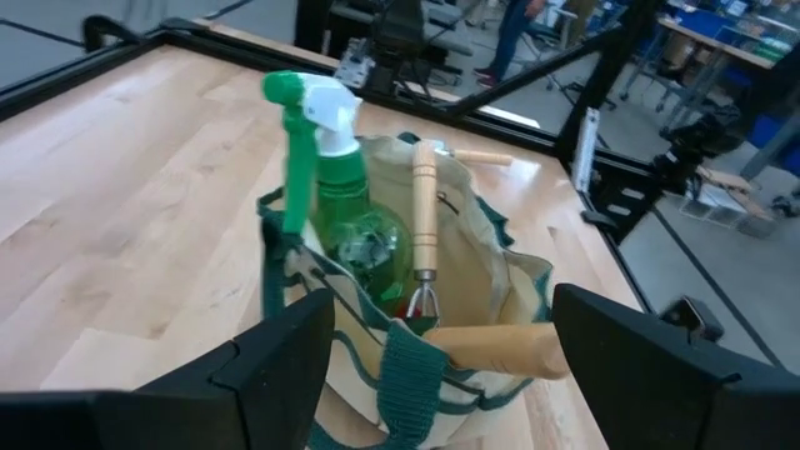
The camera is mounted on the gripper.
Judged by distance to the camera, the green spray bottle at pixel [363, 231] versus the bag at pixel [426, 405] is farther.
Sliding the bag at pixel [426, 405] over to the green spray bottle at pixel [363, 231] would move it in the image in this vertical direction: up.
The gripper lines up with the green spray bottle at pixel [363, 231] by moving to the left.
